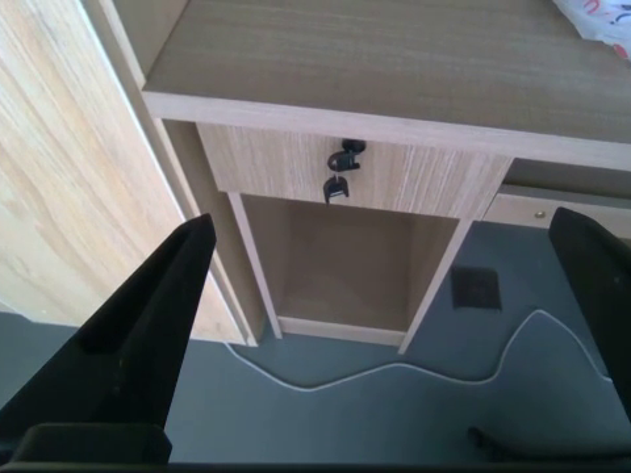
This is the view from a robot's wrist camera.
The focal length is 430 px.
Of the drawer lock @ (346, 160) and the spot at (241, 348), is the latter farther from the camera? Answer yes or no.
Yes
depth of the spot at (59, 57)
32.5 centimeters
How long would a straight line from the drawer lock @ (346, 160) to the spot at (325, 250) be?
57.3 centimeters
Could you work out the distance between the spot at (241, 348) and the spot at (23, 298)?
43.2 centimeters
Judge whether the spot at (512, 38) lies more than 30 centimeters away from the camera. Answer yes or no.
Yes
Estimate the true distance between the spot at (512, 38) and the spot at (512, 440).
82.5 centimeters
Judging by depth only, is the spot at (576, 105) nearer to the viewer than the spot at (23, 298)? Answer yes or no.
Yes
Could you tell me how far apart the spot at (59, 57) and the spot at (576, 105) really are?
41.0 centimeters
